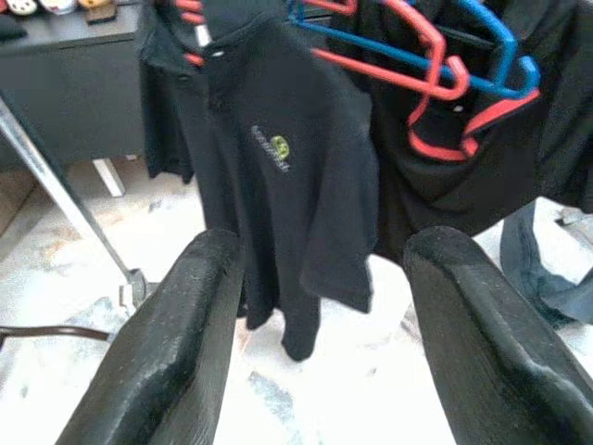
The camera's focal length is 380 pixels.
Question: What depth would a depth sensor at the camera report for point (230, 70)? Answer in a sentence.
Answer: I'd estimate 365 millimetres.

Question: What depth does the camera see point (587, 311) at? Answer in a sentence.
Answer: The depth is 782 millimetres.

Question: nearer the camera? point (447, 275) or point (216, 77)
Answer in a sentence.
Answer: Pretty sure it's point (447, 275).

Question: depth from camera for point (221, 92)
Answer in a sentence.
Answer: It's about 393 millimetres away.

